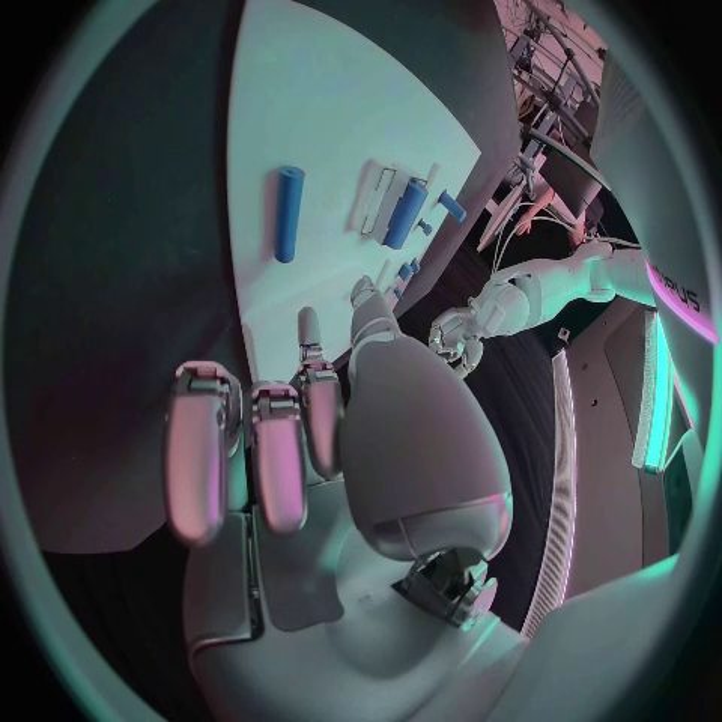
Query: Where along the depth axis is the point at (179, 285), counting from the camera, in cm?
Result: 9.1 cm
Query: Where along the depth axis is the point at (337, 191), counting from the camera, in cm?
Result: 13.4 cm
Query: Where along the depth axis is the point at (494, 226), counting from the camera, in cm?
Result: 122.6 cm
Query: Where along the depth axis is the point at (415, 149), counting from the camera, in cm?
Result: 15.2 cm
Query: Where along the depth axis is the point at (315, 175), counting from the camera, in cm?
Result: 11.1 cm
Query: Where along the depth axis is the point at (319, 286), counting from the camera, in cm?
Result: 20.4 cm
